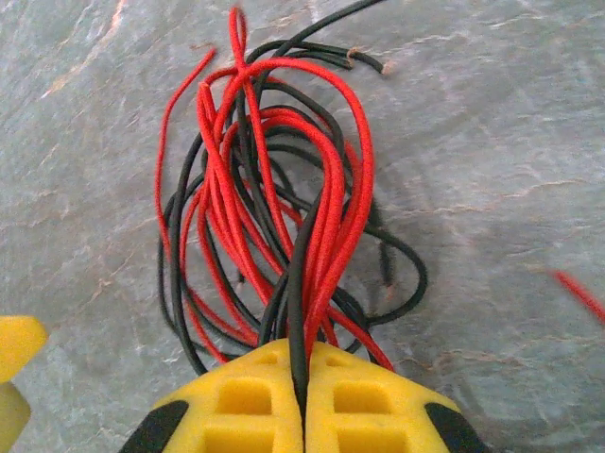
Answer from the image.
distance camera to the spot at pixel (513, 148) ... 13.1 centimetres
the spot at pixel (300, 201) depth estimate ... 15.2 centimetres
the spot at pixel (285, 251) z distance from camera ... 12.1 centimetres
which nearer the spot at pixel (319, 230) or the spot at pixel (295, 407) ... the spot at pixel (295, 407)
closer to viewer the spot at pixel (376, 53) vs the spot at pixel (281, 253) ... the spot at pixel (281, 253)
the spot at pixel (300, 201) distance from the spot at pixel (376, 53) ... 7.3 centimetres
